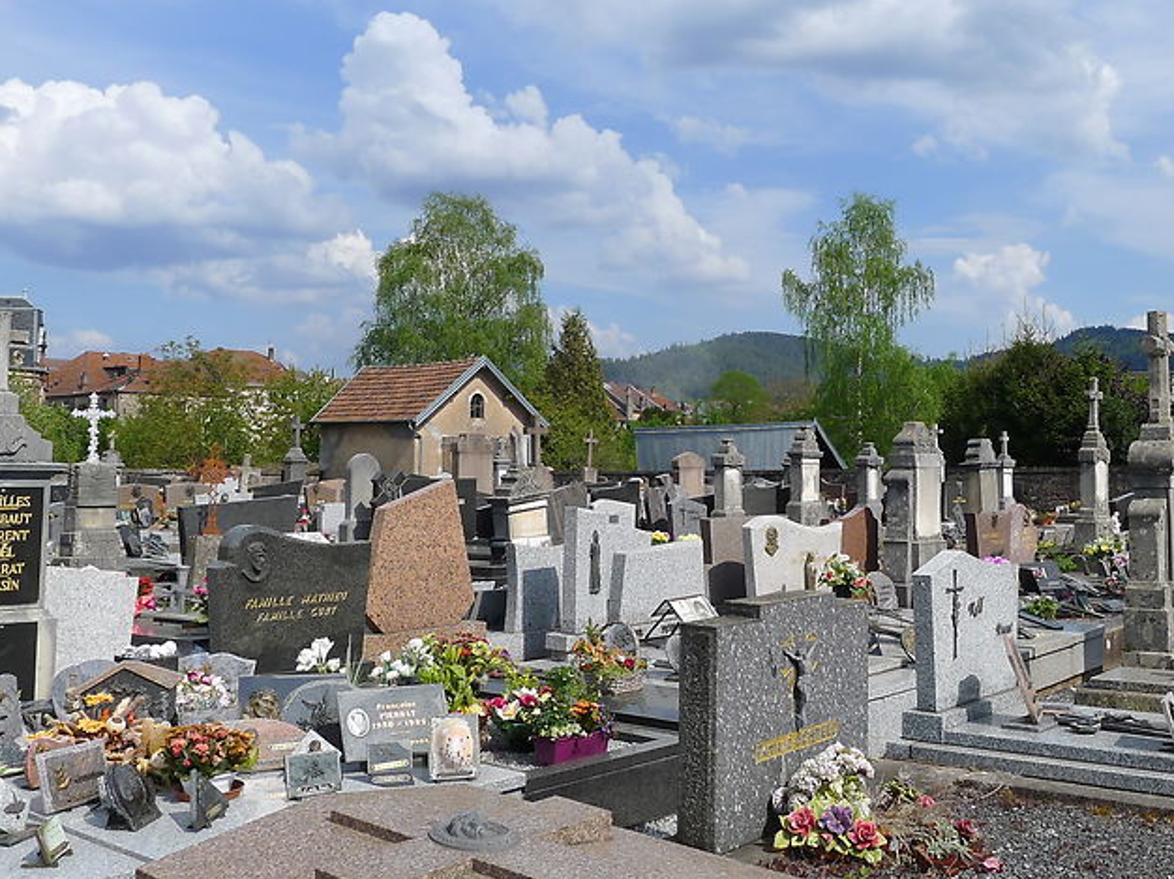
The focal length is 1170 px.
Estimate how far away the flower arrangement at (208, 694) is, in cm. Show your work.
Edge pixels: (176, 692), (234, 693)
Real size: about 35.7 cm
Apparent size = sqrt((234 - 176)^2 + (693 - 692)^2) = 58 px
Depth = focal length * real size / apparent size = 1170 * 35.7 / 58 = 720.2 cm
